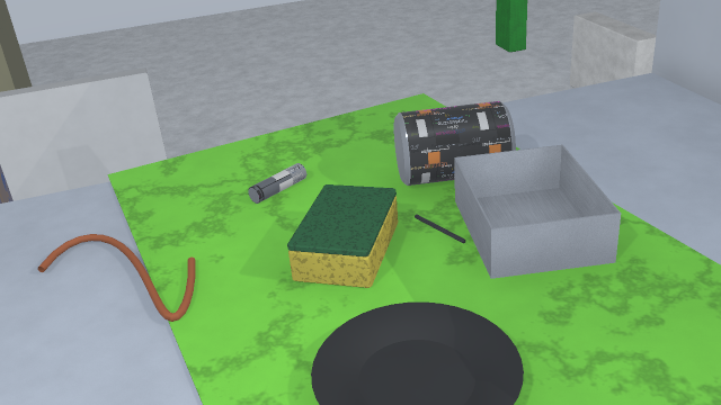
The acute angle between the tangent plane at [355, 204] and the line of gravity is 90°.
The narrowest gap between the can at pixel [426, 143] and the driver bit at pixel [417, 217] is 0.04 metres.
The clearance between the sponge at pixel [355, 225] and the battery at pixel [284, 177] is 0.07 metres.
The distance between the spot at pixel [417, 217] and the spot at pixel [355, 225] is 0.09 metres.
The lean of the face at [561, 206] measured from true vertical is 90°.
